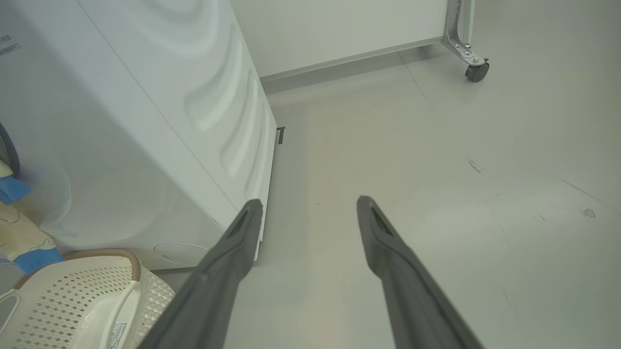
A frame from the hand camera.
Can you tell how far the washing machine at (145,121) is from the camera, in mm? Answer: about 235 mm
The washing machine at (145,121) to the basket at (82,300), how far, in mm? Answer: about 500 mm
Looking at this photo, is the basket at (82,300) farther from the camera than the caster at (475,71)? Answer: nope
